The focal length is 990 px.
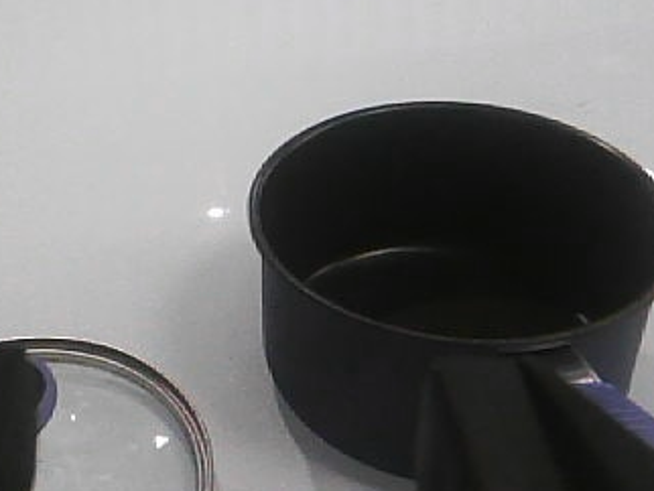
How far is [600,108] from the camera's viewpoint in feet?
2.094

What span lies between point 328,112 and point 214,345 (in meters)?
0.223

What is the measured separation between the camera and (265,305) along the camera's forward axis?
419 mm

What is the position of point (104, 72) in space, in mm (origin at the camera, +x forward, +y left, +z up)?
(674, 154, 120)

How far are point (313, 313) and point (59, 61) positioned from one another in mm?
395

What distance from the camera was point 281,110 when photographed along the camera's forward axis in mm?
636

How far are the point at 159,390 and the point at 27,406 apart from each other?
337 mm

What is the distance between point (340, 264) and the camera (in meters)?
0.501

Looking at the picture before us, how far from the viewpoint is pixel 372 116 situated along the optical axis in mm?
467

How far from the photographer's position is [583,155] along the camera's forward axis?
1.440 feet

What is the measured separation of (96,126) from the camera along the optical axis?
61.8 cm

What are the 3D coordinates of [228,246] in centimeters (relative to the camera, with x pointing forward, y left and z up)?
(51.9, 5.1, -0.1)

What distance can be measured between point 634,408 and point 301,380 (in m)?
0.132

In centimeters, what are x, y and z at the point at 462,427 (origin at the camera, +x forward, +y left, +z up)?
(10.1, -1.3, -1.8)

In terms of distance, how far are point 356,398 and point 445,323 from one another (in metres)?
0.102

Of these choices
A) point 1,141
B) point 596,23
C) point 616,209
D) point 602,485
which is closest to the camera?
point 602,485

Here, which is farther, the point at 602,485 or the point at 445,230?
the point at 445,230

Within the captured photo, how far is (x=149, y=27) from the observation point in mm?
730

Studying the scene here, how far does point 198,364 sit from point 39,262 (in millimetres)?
115

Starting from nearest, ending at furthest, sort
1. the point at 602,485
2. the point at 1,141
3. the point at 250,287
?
1. the point at 602,485
2. the point at 250,287
3. the point at 1,141

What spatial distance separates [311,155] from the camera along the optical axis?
1.488 feet

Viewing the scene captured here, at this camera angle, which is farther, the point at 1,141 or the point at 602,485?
the point at 1,141
